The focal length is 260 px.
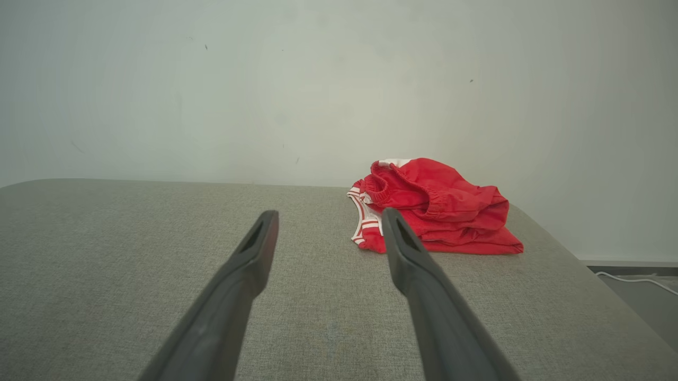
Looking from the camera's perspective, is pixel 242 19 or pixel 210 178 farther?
pixel 210 178

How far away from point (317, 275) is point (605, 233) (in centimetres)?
82.1

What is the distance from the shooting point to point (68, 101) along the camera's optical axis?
0.550m

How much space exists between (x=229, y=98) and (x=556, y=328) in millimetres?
618

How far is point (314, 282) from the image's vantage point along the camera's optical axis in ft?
0.868

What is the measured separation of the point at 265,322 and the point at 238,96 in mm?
465

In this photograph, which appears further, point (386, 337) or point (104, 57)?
point (104, 57)

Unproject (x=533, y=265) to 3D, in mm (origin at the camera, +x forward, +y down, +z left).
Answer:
(310, 92, -237)

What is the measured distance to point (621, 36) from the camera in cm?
47.7

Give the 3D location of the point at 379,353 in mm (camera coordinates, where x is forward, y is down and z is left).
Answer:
(210, 133, -34)

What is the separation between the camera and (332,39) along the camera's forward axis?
49.8 cm

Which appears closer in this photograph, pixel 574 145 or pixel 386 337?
pixel 386 337

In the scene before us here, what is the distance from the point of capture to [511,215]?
439mm

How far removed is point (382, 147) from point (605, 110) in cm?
47.8

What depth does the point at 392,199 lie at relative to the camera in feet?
1.091

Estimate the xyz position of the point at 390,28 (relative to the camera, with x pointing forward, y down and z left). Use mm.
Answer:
(489, -304, -101)

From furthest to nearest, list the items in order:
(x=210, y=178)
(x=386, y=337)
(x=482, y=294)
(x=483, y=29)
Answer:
(x=210, y=178) → (x=483, y=29) → (x=482, y=294) → (x=386, y=337)

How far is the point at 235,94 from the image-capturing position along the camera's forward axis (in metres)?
0.540

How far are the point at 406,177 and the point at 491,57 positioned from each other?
358 millimetres

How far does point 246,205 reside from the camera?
15.45 inches

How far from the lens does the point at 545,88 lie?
0.520 meters

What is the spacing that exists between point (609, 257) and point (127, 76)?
1273mm

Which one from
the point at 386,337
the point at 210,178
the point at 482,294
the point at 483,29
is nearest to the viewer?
the point at 386,337
